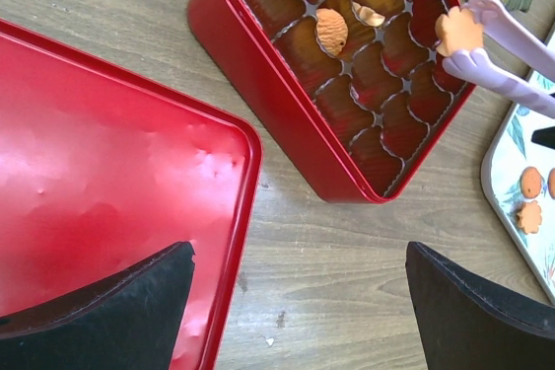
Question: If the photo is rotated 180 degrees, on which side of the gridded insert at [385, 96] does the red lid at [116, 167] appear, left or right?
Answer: Right

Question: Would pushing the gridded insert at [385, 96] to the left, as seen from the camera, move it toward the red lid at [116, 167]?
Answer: Yes

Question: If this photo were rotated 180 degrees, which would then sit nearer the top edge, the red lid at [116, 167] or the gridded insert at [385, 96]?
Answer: The red lid

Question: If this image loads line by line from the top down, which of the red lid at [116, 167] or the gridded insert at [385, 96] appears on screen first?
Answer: The gridded insert

